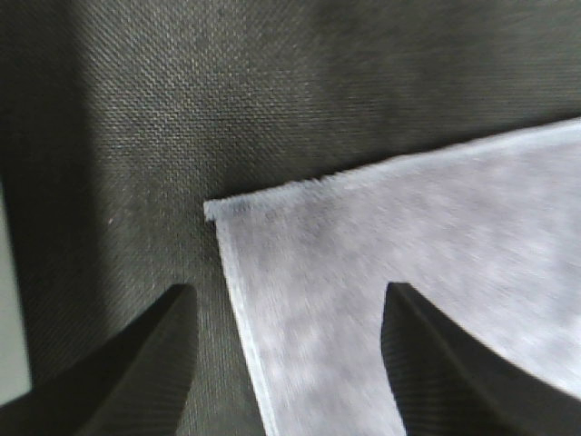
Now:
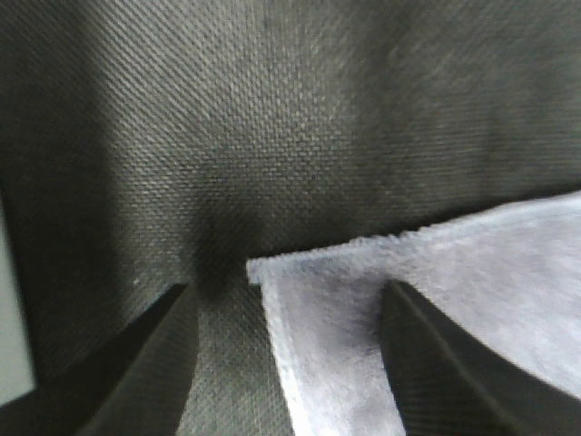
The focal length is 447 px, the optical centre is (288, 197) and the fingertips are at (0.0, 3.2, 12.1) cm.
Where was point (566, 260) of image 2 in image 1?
[438, 197]
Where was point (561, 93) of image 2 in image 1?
[437, 75]
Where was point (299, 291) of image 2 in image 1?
[245, 224]
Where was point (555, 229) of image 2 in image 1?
[430, 174]
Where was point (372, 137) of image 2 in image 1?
[302, 104]
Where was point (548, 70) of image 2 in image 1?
[429, 58]
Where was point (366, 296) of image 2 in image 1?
[296, 227]
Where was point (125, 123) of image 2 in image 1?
[103, 88]
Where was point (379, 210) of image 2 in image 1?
[306, 160]
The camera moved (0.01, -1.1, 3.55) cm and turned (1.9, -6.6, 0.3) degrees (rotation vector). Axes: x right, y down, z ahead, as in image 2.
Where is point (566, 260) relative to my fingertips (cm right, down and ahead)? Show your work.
In image 1: (438, 197)
Lens distortion: small
Without the rotation = (438, 197) rotated by (-1.9, 6.6, -0.3) degrees = (498, 211)
Shift in x = 498 - 566 = -68 px
Pixels from centre = 498 - 288 = 210 px
Depth = (focal length * move right - pixels from centre * move ahead) / shift = (447 * 0.01 - 210 * 3.55) / (-68) = (4.47 - 745.5) / (-68) = -741.03 / (-68) = 10.9 cm
Right of the camera = (x - centre x) * depth / focal length = (566 - 288) * 10.9 / 447 = 6.8 cm
Down from the camera = (y - centre y) * depth / focal length = (260 - 197) * 10.9 / 447 = 1.5 cm
Offset = (right, down, depth) - fingertips = (6.8, 1.5, 10.9) - (0.0, 3.2, 12.1) = (6.8, -1.7, -1.2) cm
If I closed now, would that point be between the fingertips? no
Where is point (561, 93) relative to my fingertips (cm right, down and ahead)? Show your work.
In image 1: (437, 75)
Lens distortion: small
Without the rotation = (437, 75) rotated by (-1.9, 6.6, -0.3) degrees = (495, 85)
Shift in x = 495 - 561 = -66 px
Pixels from centre = 495 - 288 = 207 px
Depth = (focal length * move right - pixels from centre * move ahead) / shift = (447 * 0.01 - 207 * 3.55) / (-66) = (4.47 - 734.85) / (-66) = -730.38 / (-66) = 11.1 cm
Right of the camera = (x - centre x) * depth / focal length = (561 - 288) * 11.1 / 447 = 6.8 cm
Down from the camera = (y - centre y) * depth / focal length = (93 - 197) * 11.1 / 447 = -2.6 cm
Offset = (right, down, depth) - fingertips = (6.8, -2.6, 11.1) - (0.0, 3.2, 12.1) = (6.8, -5.8, -1.0) cm
If I closed now, would that point be between the fingertips? no
